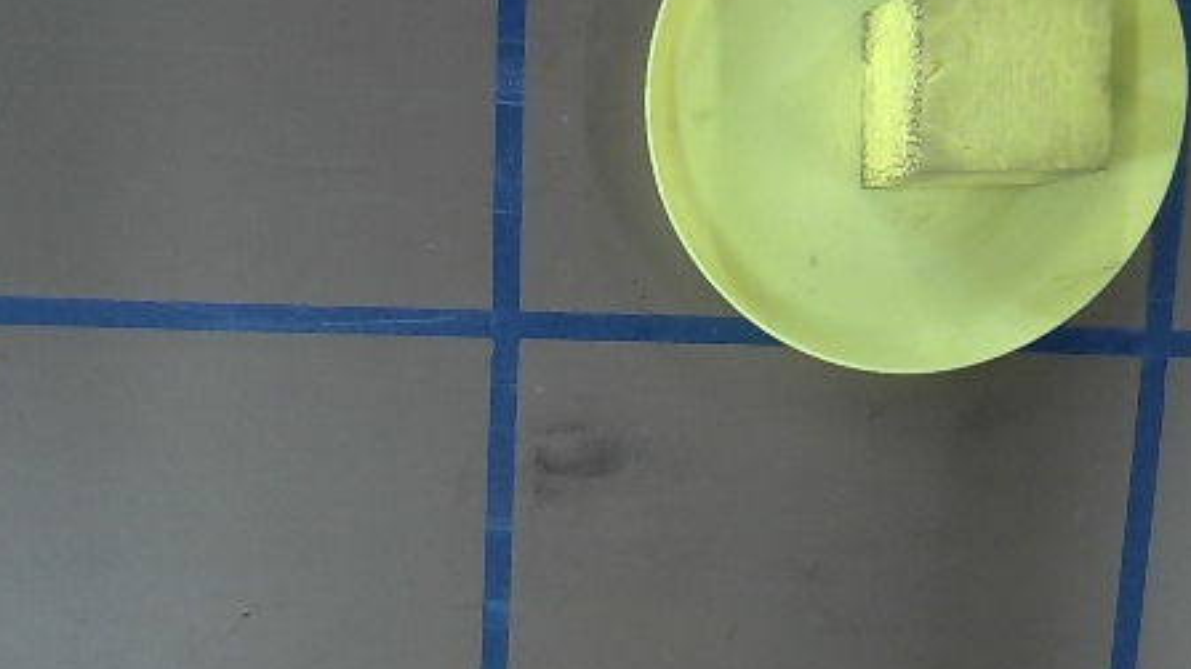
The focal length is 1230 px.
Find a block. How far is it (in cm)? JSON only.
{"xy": [984, 65], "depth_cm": 38.0}
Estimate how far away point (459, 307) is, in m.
0.442
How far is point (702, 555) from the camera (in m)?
0.458
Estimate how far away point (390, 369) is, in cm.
44.5
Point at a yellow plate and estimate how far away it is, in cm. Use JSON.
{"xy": [877, 278], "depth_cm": 44.1}
